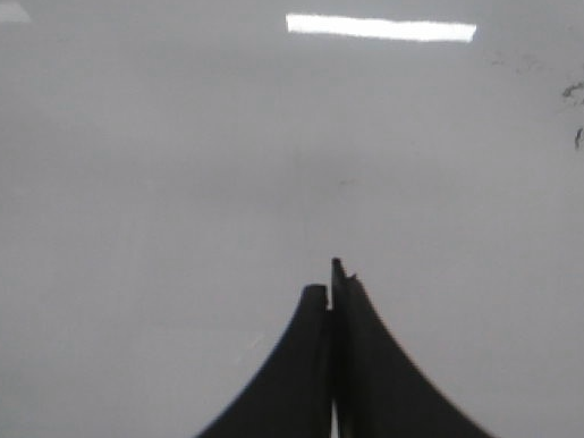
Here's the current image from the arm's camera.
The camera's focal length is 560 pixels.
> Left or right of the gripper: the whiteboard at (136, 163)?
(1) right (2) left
2
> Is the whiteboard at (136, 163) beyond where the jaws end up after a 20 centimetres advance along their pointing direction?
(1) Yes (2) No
1
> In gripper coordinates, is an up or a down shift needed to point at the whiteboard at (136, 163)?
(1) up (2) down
2
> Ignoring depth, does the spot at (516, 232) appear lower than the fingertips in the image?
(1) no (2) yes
1
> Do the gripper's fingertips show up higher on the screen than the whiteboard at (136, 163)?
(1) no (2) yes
1
